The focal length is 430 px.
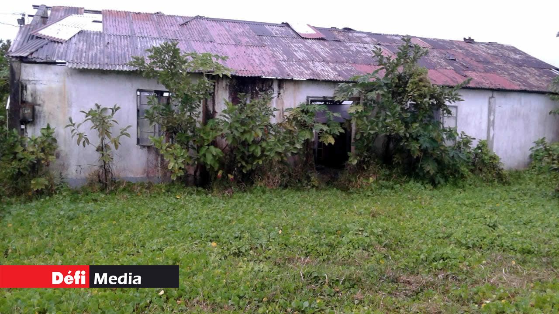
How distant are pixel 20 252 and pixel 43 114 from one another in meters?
3.89

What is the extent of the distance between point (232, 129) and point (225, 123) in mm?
198

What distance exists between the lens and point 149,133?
8672mm

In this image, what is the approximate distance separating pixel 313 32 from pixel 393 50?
7.50 ft

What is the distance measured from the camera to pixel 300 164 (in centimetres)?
911

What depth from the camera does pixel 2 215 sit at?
6328 mm

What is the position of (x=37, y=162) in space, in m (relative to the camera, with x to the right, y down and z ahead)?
(-4.40, 0.10, 7.74)

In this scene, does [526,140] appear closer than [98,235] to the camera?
No

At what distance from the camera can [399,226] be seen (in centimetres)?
618

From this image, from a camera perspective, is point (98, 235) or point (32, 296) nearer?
point (32, 296)

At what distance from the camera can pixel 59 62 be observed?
786 centimetres

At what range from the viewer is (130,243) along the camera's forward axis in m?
5.23

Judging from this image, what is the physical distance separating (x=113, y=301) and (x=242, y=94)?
211 inches

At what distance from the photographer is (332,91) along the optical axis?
952cm

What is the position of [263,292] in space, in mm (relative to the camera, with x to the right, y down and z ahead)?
(-155, 1287, 4039)

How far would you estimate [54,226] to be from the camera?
5.84 metres

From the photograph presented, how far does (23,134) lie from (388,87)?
283 inches

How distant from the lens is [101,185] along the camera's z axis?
811 cm

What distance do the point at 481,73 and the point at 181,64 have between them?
8.28m

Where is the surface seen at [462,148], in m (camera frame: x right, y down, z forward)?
(4.28, -0.19, 9.96)

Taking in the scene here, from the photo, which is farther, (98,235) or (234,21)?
(234,21)

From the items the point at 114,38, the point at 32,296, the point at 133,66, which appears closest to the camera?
the point at 32,296

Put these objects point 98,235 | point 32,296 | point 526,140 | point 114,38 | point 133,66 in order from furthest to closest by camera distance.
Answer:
point 526,140 → point 114,38 → point 133,66 → point 98,235 → point 32,296
